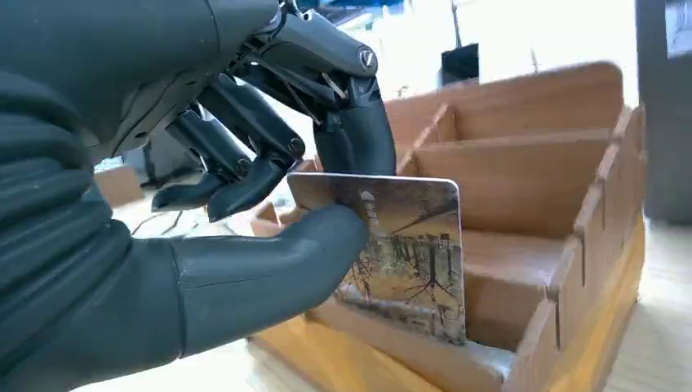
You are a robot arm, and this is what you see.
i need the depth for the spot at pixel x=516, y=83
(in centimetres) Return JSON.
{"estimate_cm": 23}
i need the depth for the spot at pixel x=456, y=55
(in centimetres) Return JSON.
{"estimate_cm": 282}
